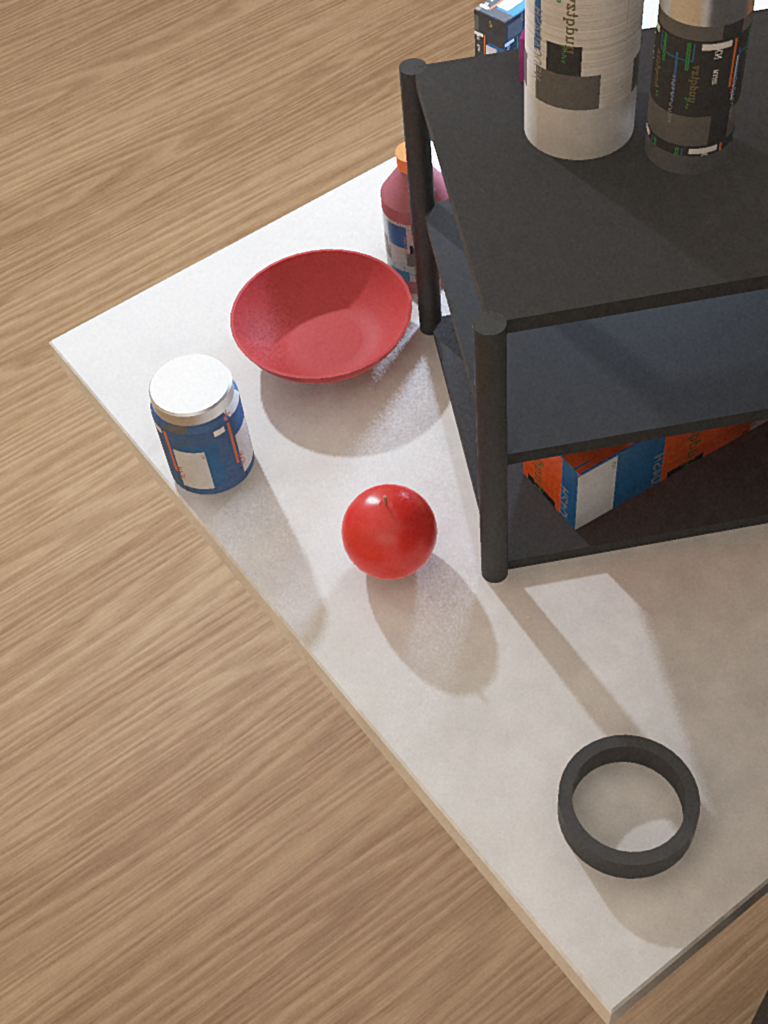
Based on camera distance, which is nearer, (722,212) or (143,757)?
(722,212)

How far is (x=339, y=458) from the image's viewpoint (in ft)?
3.62

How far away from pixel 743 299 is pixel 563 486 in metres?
0.19

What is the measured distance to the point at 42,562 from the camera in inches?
81.43

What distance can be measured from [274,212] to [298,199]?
0.06 meters

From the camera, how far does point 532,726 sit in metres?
0.94

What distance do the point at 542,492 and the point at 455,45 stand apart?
6.675ft

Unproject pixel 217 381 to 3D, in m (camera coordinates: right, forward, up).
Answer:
(-0.131, 1.027, 0.103)

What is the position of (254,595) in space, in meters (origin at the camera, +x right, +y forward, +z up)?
(-0.104, 1.049, -0.067)

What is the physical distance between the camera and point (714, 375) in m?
0.94

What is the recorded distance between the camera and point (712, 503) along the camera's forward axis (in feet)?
3.38

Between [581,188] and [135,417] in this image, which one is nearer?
[581,188]

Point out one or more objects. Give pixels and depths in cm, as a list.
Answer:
- jar [201,424]: 102.2 cm

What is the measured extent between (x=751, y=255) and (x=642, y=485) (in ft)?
0.84

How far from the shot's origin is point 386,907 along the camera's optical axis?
1.69 metres

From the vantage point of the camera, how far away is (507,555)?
99.8 centimetres

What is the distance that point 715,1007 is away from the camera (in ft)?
5.19

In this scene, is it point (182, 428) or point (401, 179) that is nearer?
point (182, 428)
